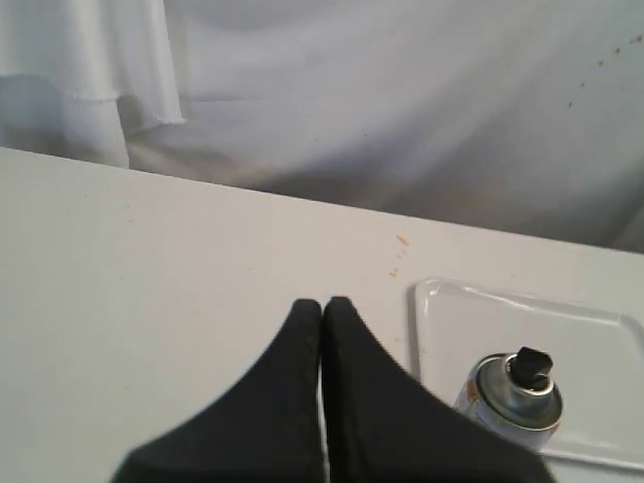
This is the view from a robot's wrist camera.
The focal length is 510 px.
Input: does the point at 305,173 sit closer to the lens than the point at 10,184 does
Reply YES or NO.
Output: NO
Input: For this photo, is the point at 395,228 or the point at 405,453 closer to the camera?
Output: point at 405,453
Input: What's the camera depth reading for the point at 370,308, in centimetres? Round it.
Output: 55
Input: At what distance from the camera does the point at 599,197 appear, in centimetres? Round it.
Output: 82
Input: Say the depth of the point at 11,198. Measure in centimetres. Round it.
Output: 61
